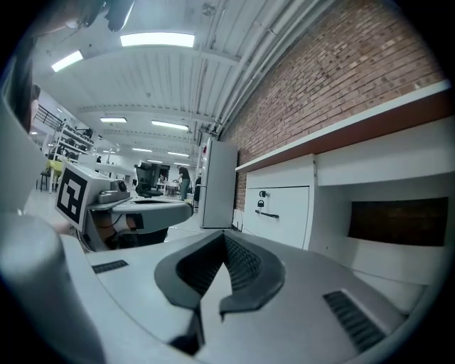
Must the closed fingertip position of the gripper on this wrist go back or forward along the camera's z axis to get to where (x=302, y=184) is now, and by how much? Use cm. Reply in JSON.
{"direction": "forward", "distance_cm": 13.1}

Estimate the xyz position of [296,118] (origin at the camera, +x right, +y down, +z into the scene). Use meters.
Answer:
(0.668, -0.569, 0.828)

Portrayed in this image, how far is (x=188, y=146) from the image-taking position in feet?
14.293

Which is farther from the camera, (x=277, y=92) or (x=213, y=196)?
(x=213, y=196)

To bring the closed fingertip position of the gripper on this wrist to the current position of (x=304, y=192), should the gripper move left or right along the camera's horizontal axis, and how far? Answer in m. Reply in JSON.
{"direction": "right", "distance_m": 0.202}

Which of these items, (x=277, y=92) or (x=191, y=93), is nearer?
(x=277, y=92)

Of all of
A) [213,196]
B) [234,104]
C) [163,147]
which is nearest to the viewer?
[213,196]

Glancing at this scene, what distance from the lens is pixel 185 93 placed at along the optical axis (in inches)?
86.80

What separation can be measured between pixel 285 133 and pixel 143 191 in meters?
2.795

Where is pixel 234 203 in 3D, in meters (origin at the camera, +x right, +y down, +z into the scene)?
(0.169, 0.456, 1.939)

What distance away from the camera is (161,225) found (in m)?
0.105

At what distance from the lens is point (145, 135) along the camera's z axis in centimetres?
386.5

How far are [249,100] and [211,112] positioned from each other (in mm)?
1450

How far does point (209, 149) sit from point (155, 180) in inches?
140.40

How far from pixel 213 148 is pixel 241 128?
0.764 metres

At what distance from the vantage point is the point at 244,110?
1995 millimetres

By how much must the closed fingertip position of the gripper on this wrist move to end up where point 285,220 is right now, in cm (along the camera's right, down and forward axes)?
(17.7, 6.6, 16.6)

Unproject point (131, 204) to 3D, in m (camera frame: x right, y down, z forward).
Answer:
(-0.119, 0.033, 0.111)

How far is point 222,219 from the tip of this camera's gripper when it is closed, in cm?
175.8

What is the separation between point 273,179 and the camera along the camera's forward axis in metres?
0.343

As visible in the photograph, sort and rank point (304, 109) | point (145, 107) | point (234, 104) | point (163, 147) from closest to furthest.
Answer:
1. point (304, 109)
2. point (234, 104)
3. point (145, 107)
4. point (163, 147)

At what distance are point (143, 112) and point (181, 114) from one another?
122.1 cm

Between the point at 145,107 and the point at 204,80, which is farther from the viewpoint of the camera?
the point at 145,107

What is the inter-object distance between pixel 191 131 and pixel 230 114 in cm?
161.5

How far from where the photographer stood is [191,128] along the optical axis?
141.12 inches

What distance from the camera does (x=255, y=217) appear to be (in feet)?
1.337

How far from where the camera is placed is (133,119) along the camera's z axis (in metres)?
2.897
